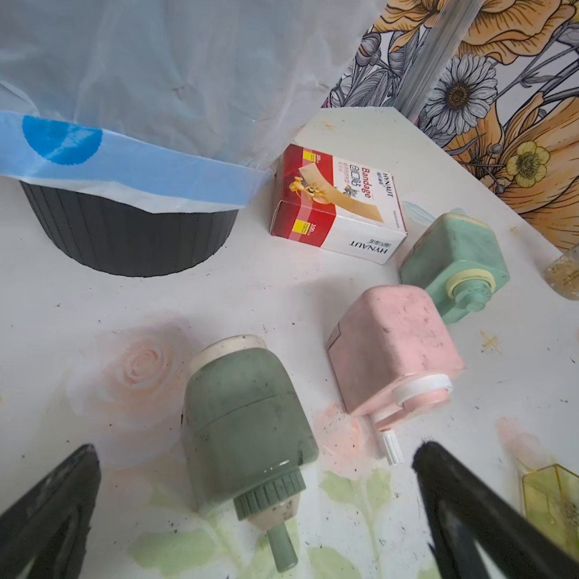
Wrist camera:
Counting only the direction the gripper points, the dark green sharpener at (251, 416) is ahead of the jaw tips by 4.4 cm.
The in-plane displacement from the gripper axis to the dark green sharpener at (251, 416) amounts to 0.5 cm to the left and 3.1 cm down.
